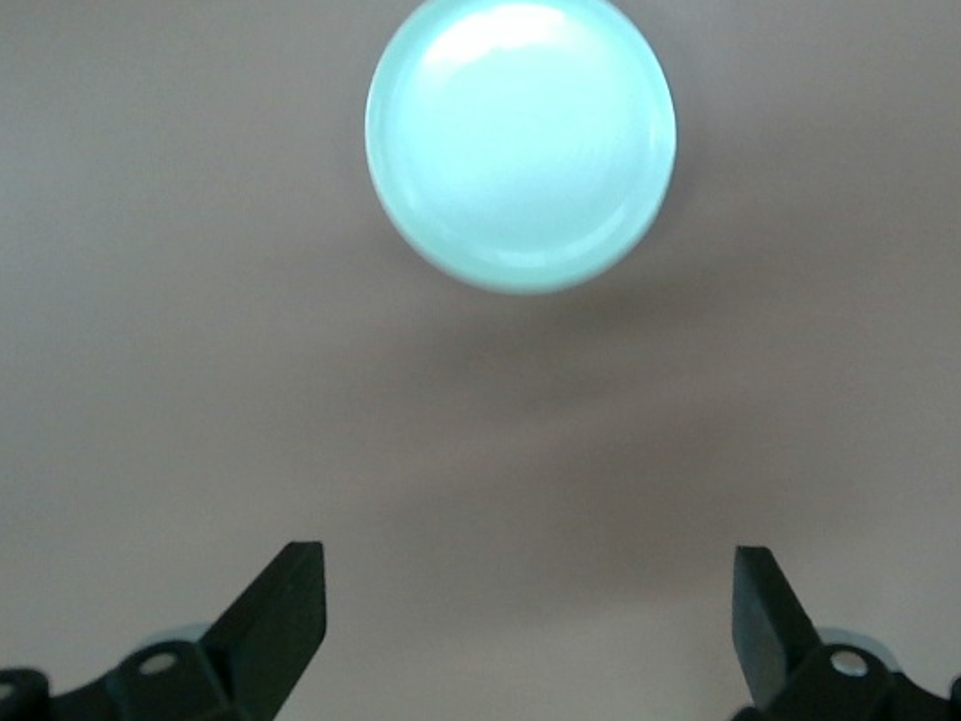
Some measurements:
* **sideways offset of the green plate near (519, 131) from fingertips:** left by 24mm
* **depth at the green plate near (519, 131):** 428mm
